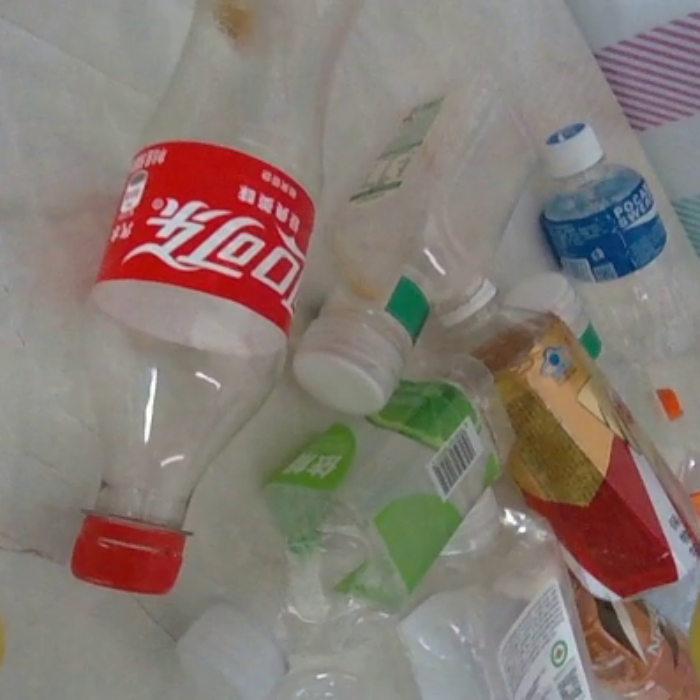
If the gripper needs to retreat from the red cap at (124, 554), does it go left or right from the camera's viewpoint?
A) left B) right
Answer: B) right
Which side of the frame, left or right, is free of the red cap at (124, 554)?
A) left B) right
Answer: B) right
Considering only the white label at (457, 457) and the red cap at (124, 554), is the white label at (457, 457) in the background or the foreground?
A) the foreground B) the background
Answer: B) the background
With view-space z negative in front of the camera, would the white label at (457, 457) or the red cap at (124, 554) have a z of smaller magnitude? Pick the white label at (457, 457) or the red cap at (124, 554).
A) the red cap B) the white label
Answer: A) the red cap
